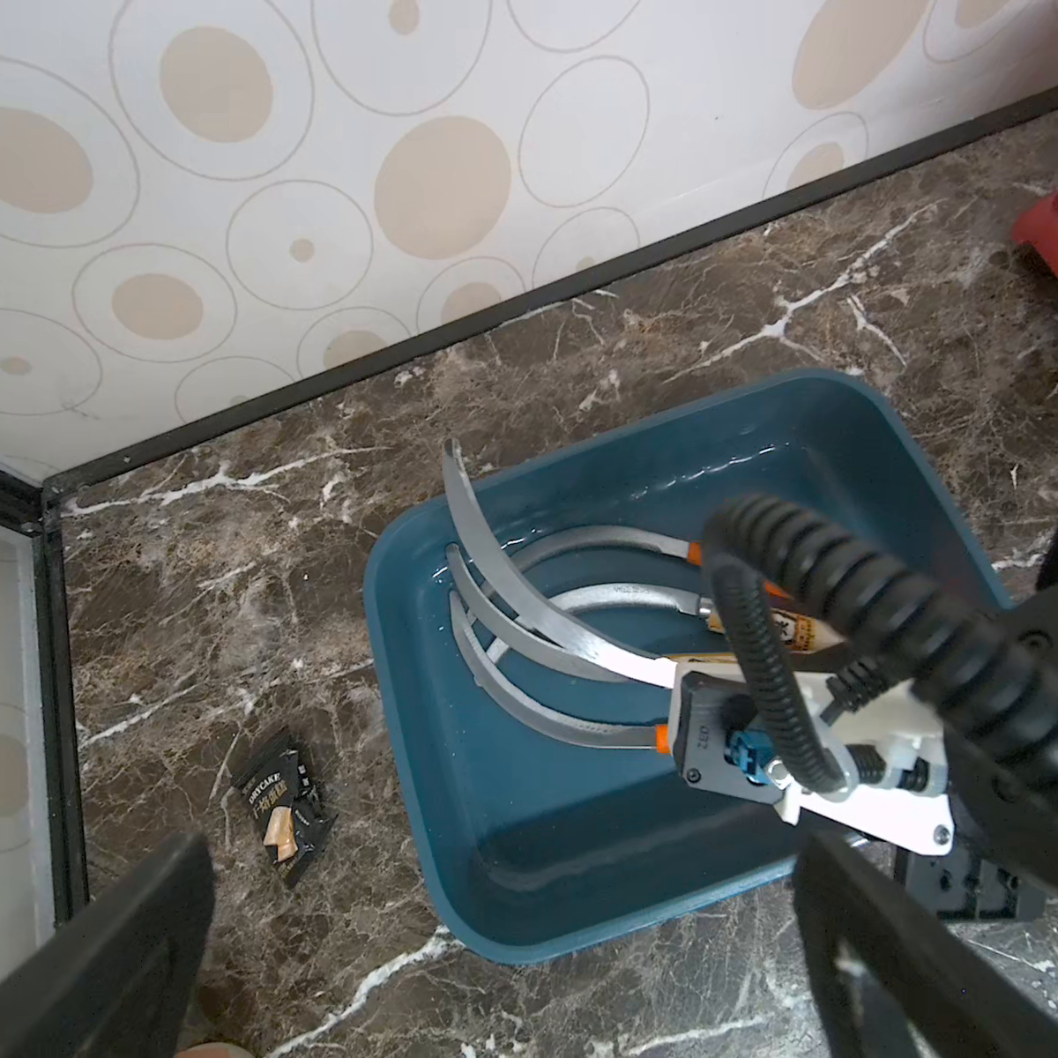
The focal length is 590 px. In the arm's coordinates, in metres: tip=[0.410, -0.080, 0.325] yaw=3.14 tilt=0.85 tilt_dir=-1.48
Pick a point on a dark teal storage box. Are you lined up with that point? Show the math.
Dark teal storage box: pixel (574, 846)
Spot straight below the gripper: (560, 798)
Gap right in the image: about 0.008 m
Gap up in the image: about -0.026 m
Image right, in the arm's axes = (cos(yaw), sin(yaw)) = (cos(3.14), sin(3.14)) = (-1.000, 0.002)
Image up, in the arm's axes = (-sin(yaw), cos(yaw)) = (-0.002, -1.000)
Move = gap right * image right + gap up * image up = 0.008 * (-1.000, 0.002) + (-0.026) * (-0.002, -1.000) = (-0.008, 0.026) m
Goal = tip + move = (0.410, -0.080) + (-0.008, 0.026) = (0.402, -0.054) m
Length of the move = sqrt((-0.008)^2 + 0.026^2) = 0.027 m
Lined up (within 0.02 m)? 0.027 >= 0.02, so no
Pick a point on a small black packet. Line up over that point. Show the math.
Small black packet: pixel (279, 791)
Spot straight below the gripper: (560, 798)
Gap right in the image: about -0.181 m
Gap up in the image: about 0.006 m
Image right, in the arm's axes = (cos(yaw), sin(yaw)) = (cos(3.14), sin(3.14)) = (-1.000, 0.002)
Image up, in the arm's axes = (-sin(yaw), cos(yaw)) = (-0.002, -1.000)
Move = gap right * image right + gap up * image up = -0.181 * (-1.000, 0.002) + 0.006 * (-0.002, -1.000) = (0.181, -0.006) m
Goal = tip + move = (0.410, -0.080) + (0.181, -0.006) = (0.591, -0.086) m
Length of the move = sqrt(0.181^2 + (-0.006)^2) = 0.181 m
Lined up already (within 0.02 m)? 0.181 >= 0.02, so no
